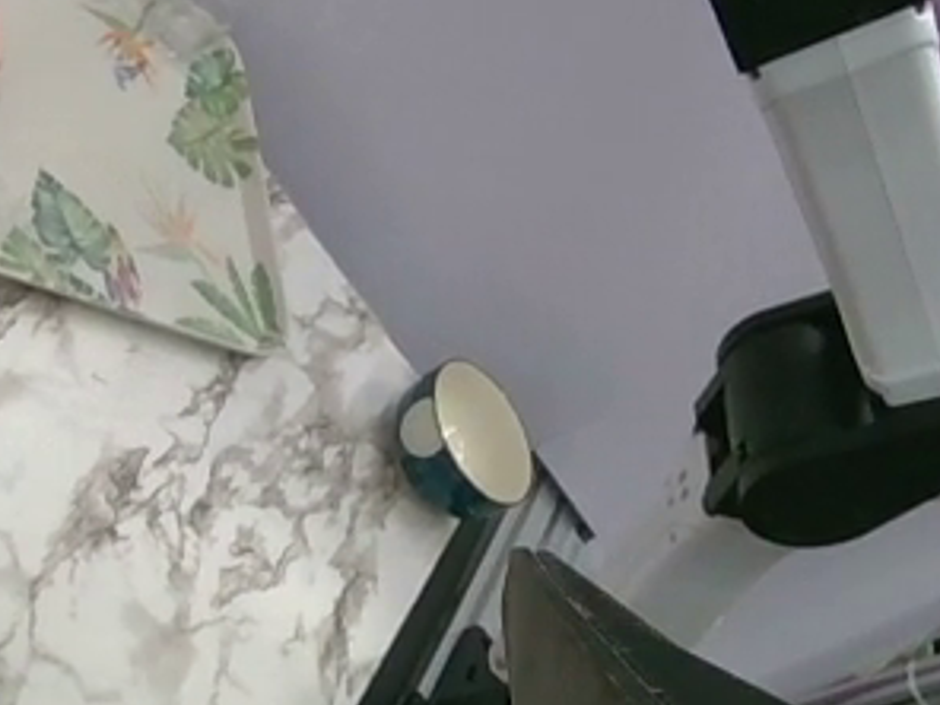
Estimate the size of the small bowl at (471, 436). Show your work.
True span ≈ 10.7 cm
Edges: (426, 375), (494, 511)
Span in pixels = sqrt((494 - 426)^2 + (511 - 375)^2) = 152 px
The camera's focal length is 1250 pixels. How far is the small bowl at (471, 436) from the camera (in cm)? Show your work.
Depth = focal length * true span / span in pixels = 1250 * 10.7 / 152 = 88.0 cm
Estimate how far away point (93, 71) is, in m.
0.84
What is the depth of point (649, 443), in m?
1.01
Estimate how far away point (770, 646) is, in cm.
108.2
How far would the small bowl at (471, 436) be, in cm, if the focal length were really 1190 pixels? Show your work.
Depth = focal length * true span / span in pixels = 1190 * 10.7 / 152 = 83.8 cm
